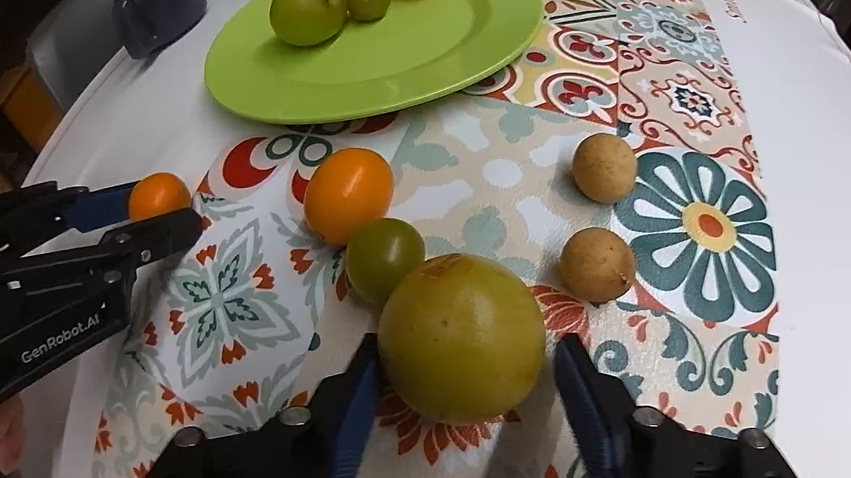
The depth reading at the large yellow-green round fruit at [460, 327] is 0.09 m.
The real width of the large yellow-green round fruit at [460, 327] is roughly 0.04 m.
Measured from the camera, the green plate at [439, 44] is 0.20 m away.
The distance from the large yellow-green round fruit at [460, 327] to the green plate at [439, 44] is 0.18 m.
